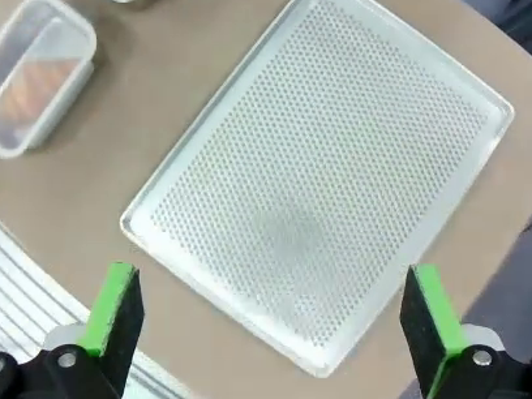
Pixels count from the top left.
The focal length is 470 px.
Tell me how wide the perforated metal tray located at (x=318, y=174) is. 40.8 cm
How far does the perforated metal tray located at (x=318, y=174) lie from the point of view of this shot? 54.8 cm
